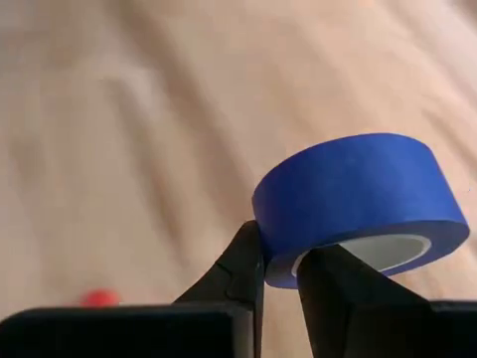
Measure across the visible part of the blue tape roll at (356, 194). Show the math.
True size ≈ 5.3 cm
Edges: (259, 224), (451, 192)
Size in the image = sqrt((451 - 259)^2 + (224 - 192)^2) = 195 px
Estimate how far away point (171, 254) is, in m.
0.273
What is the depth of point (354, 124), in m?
0.307
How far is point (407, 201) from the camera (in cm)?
7.7
